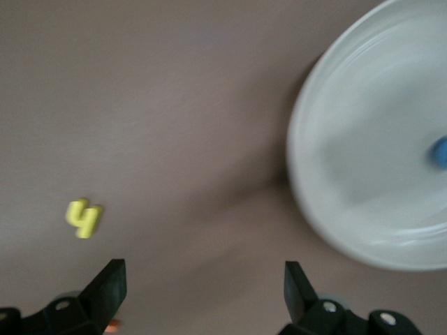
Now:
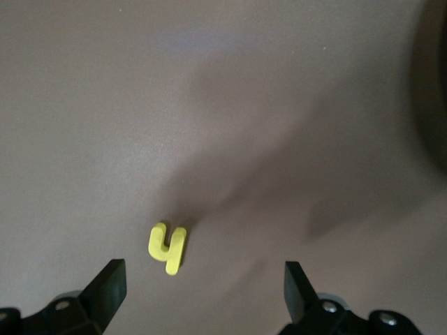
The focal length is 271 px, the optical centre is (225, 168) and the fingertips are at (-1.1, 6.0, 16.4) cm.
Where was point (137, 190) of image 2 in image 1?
[73, 169]
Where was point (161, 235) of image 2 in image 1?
[80, 208]
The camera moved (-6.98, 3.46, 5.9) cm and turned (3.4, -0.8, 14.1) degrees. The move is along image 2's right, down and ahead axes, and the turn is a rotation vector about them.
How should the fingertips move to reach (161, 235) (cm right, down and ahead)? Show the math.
In image 1: (80, 208)
Lens distortion: small
Without the rotation = (80, 208) rotated by (-3.4, 0.8, -14.1) degrees = (99, 258)
Parallax in x = 99 − 161 = -62 px
Pixels from centre = 99 − 225 = -126 px
Depth = (focal length × move right − pixels from centre × move ahead) / parallax = (271 × (-6.98) − (-126) × 5.9) / (-62) = (-1891.58 − (-743.4)) / (-62) = -1148.18 / (-62) = 18.5 cm
Right of the camera = (x − centre x) × depth / focal length = (161 − 225) × 18.5 / 271 = -4.4 cm
Down from the camera = (y − centre y) × depth / focal length = (235 − 168) × 18.5 / 271 = 4.6 cm
Offset = (right, down, depth) − fingertips = (-4.4, 4.6, 18.5) − (-1.1, 6.0, 16.4) = (-3.3, -1.4, 2.1) cm
Between the fingers? no
